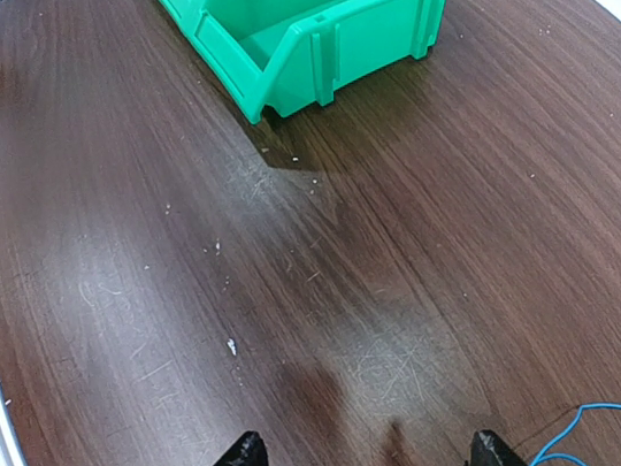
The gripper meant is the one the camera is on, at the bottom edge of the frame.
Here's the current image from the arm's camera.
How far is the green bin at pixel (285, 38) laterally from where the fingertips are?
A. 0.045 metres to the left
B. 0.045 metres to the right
A

